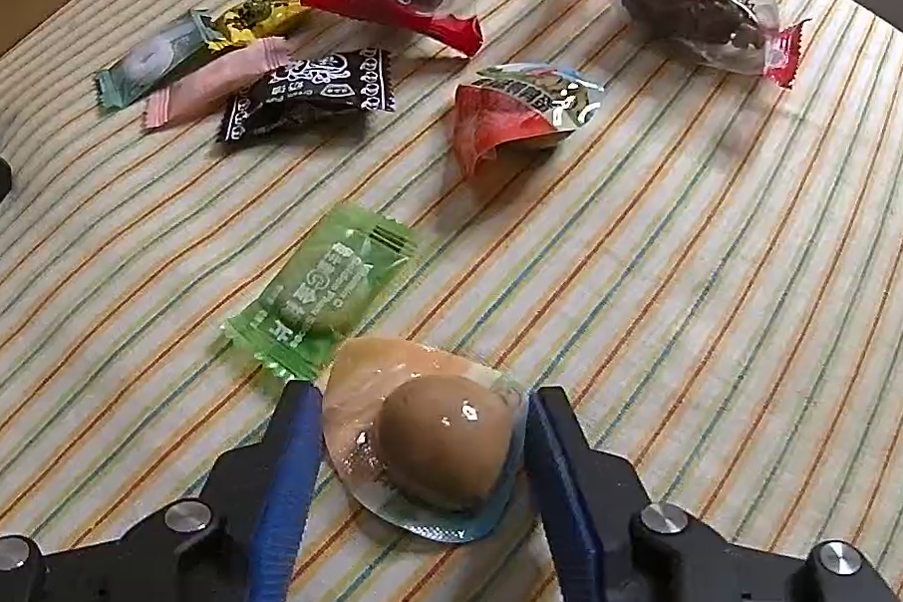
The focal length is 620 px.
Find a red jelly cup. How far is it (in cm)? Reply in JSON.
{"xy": [514, 116], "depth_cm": 14.5}
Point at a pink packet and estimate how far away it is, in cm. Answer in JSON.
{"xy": [215, 86], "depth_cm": 17.4}
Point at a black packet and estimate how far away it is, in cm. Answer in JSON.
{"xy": [310, 96], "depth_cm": 16.2}
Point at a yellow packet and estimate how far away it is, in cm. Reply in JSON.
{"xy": [260, 16], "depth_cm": 18.8}
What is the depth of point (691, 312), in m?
0.14
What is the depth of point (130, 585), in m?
0.06
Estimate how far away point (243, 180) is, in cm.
16.1
